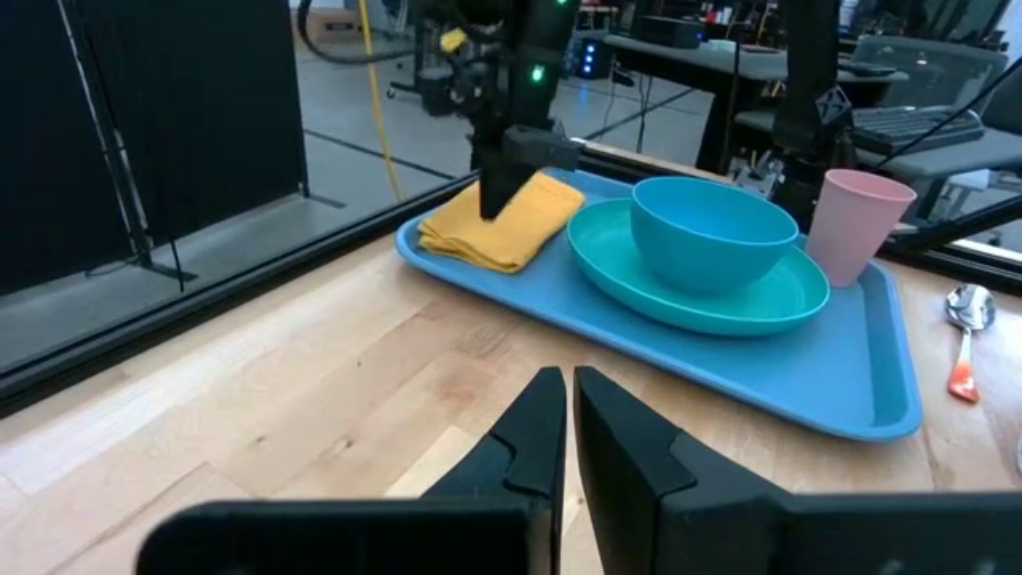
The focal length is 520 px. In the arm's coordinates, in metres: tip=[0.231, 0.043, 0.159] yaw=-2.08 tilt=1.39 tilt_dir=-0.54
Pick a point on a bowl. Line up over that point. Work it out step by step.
Bowl: pixel (714, 245)
Spot straight below the gripper: below the image
Gap right in the image ≈ 0.164 m
Gap up in the image ≈ 0.293 m
Image right, in the arm's axes = (cos(yaw), sin(yaw)) = (cos(-2.08), sin(-2.08)) = (-0.487, -0.873)
Image up, in the arm's axes = (-sin(yaw), cos(yaw)) = (0.873, -0.487)
Move = gap right * image right + gap up * image up = 0.164 * (-0.487, -0.873) + 0.293 * (0.873, -0.487) = (0.176, -0.286) m
New position = tip + move = (0.231, 0.043) + (0.176, -0.286) = (0.407, -0.243) m
Length of the move = sqrt(0.176^2 + (-0.286)^2) = 0.336 m
Lined up to begin with (within 0.02 m)? 0.336 >= 0.02, so no
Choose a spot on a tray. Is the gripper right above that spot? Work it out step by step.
Tray: pixel (824, 374)
Spot straight below the gripper: below the image
Gap right in the image ≈ 0.261 m
Gap up in the image ≈ 0.234 m
Image right, in the arm's axes = (cos(yaw), sin(yaw)) = (cos(-2.08), sin(-2.08)) = (-0.487, -0.873)
Image up, in the arm's axes = (-sin(yaw), cos(yaw)) = (0.873, -0.487)
Move = gap right * image right + gap up * image up = 0.261 * (-0.487, -0.873) + 0.234 * (0.873, -0.487) = (0.077, -0.342) m
New position = tip + move = (0.231, 0.043) + (0.077, -0.342) = (0.308, -0.299) m
Length of the move = sqrt(0.077^2 + (-0.342)^2) = 0.351 m
Lined up (within 0.02 m)? 0.351 >= 0.02, so no
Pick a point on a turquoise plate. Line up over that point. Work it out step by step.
Turquoise plate: pixel (693, 313)
Spot straight below the gripper: below the image
Gap right in the image ≈ 0.150 m
Gap up in the image ≈ 0.257 m
Image right, in the arm's axes = (cos(yaw), sin(yaw)) = (cos(-2.08), sin(-2.08)) = (-0.487, -0.873)
Image up, in the arm's axes = (-sin(yaw), cos(yaw)) = (0.873, -0.487)
Move = gap right * image right + gap up * image up = 0.150 * (-0.487, -0.873) + 0.257 * (0.873, -0.487) = (0.151, -0.256) m
New position = tip + move = (0.231, 0.043) + (0.151, -0.256) = (0.382, -0.213) m
Length of the move = sqrt(0.151^2 + (-0.256)^2) = 0.297 m
Lined up to begin with (within 0.02 m)? 0.297 >= 0.02, so no
